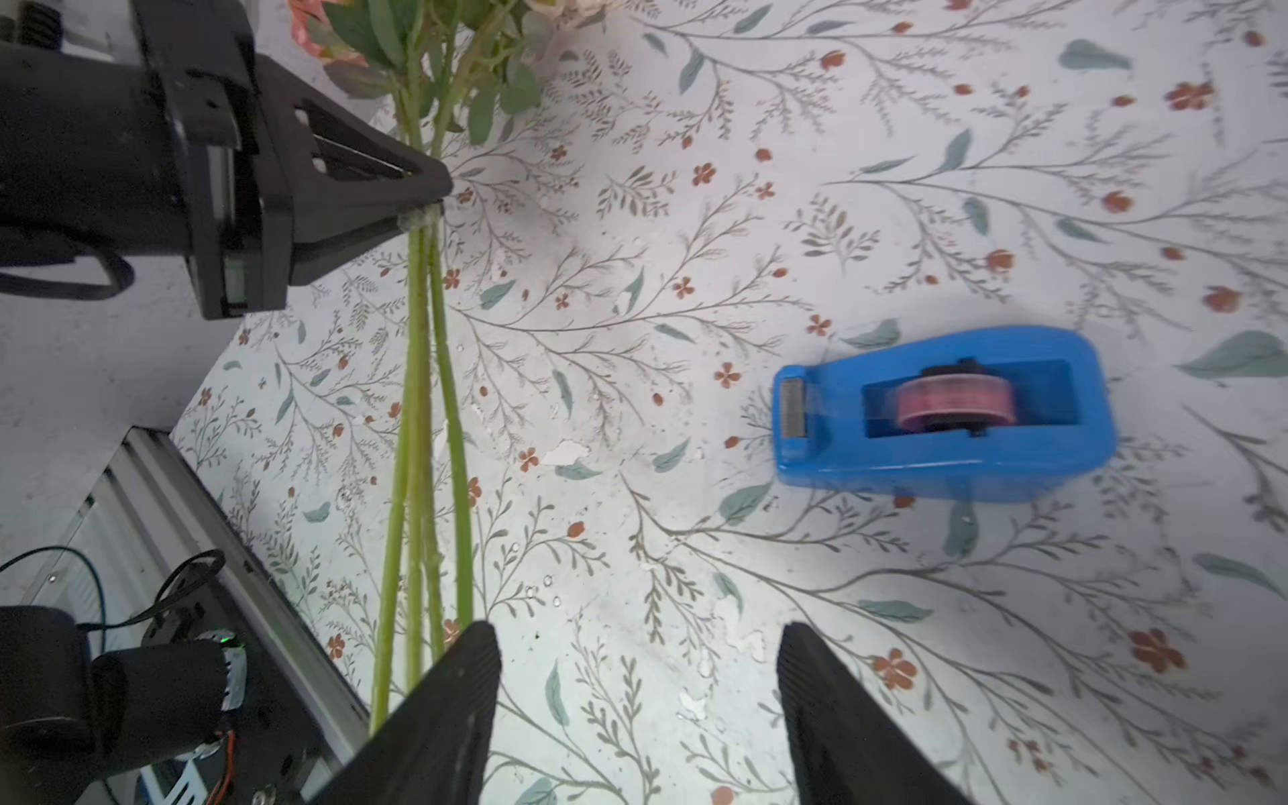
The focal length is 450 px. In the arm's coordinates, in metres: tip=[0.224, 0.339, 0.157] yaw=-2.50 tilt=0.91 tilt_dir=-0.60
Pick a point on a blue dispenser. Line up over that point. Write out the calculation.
Blue dispenser: at (822, 459)
Going straight down, the gripper lands at: (752, 616)
Gap right in the image: about 0.040 m
Gap up in the image: about 0.061 m
Image right, in the arm's axes = (cos(yaw), sin(yaw)) = (cos(-2.50), sin(-2.50)) = (-0.801, -0.598)
Image up, in the arm's axes = (-sin(yaw), cos(yaw)) = (0.598, -0.801)
Move = gap right * image right + gap up * image up = 0.040 * (-0.801, -0.598) + 0.061 * (0.598, -0.801) = (0.004, -0.073) m
Goal = tip + move = (0.224, 0.339) + (0.004, -0.073) = (0.228, 0.266) m
Distance to move = sqrt(0.004^2 + (-0.073)^2) = 0.073 m
Already lined up (within 0.02 m)? 0.073 >= 0.02, so no
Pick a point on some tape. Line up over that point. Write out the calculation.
Tape: at (951, 404)
Going straight down, the gripper lands at: (752, 616)
Gap right in the image: about 0.087 m
Gap up in the image: about 0.071 m
Image right, in the arm's axes = (cos(yaw), sin(yaw)) = (cos(-2.50), sin(-2.50)) = (-0.801, -0.598)
Image up, in the arm's axes = (-sin(yaw), cos(yaw)) = (0.598, -0.801)
Move = gap right * image right + gap up * image up = 0.087 * (-0.801, -0.598) + 0.071 * (0.598, -0.801) = (-0.027, -0.109) m
Goal = tip + move = (0.224, 0.339) + (-0.027, -0.109) = (0.197, 0.230) m
Distance to move = sqrt((-0.027)^2 + (-0.109)^2) = 0.112 m
Already lined up (within 0.02 m)? 0.112 >= 0.02, so no
